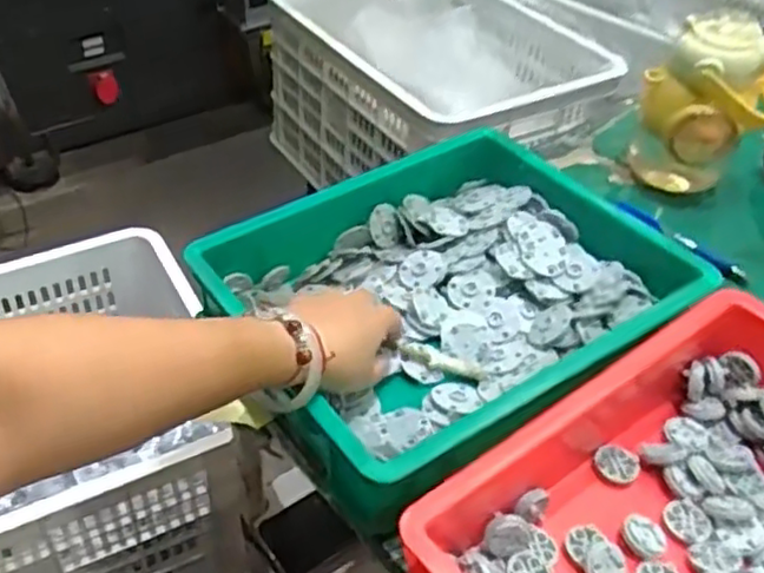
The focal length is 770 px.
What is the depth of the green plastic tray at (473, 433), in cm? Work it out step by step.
Endpoints: (328, 502), (676, 241)
Real span ≈ 36.5 cm
Span in pixels = √((676 − 328)² + (502 − 241)²) = 435 px
Distance from the camera = focal length × real span / span in pixels = 770 × 36.5 / 435 = 64.6 cm
